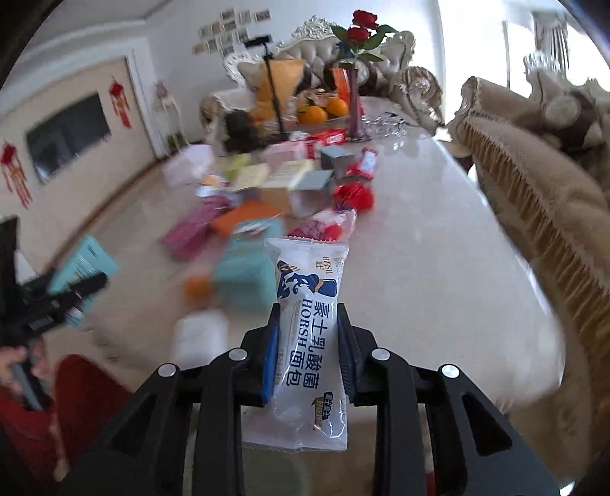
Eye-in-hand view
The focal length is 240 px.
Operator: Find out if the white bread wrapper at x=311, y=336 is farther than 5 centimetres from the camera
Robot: Yes.
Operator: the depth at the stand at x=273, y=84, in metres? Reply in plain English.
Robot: From the viewpoint of this photo, the stand at x=273, y=84 is 0.497 metres away.
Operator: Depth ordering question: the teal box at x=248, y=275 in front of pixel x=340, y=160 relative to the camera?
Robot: Yes.
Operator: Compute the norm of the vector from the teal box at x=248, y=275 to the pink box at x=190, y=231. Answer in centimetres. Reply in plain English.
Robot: The 3D distance between the teal box at x=248, y=275 and the pink box at x=190, y=231 comes to 16.0 centimetres.
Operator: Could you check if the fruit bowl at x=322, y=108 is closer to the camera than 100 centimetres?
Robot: Yes.
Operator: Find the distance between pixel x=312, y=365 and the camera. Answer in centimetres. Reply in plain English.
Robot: From the lens, pixel x=312, y=365 is about 9.2 centimetres away.
